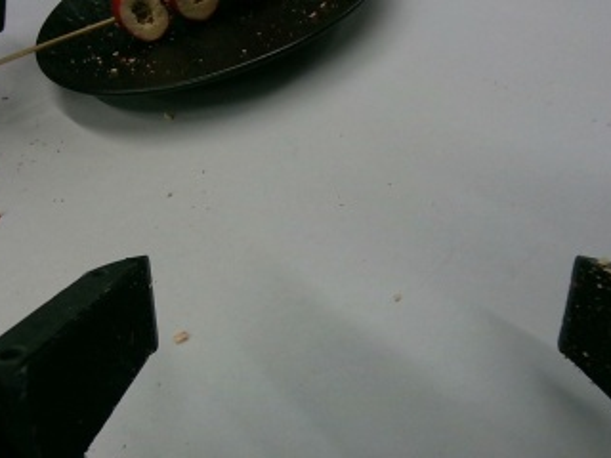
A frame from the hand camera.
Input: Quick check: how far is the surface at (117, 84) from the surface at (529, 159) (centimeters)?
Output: 17.9 cm
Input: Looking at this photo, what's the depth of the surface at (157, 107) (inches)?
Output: 8.4 in
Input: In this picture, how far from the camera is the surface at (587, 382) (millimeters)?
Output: 100 mm
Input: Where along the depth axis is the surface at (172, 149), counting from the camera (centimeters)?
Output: 19.0 cm
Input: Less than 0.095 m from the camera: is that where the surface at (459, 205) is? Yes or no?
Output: No
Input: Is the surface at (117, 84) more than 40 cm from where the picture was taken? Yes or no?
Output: No
